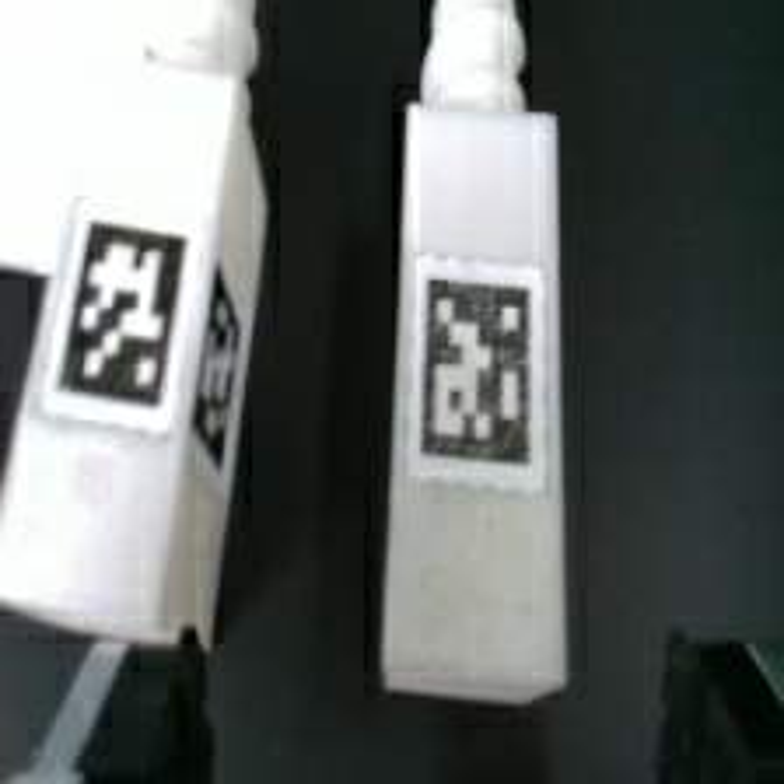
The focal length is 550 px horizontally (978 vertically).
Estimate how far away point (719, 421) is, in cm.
13.0
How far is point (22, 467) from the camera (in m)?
0.095
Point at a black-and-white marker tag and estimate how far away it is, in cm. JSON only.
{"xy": [477, 397], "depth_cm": 9.8}
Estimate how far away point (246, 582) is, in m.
0.121
